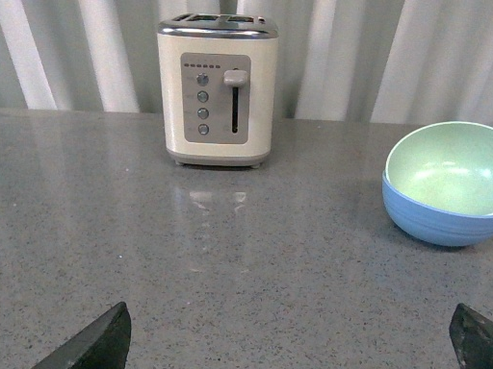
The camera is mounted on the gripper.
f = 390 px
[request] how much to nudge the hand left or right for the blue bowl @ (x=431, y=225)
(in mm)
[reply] 165 mm right
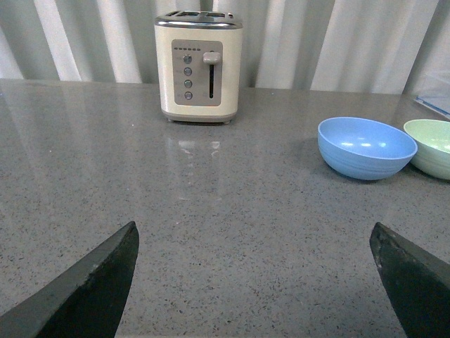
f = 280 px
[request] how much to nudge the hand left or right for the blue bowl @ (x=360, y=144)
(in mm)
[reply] 212 mm right
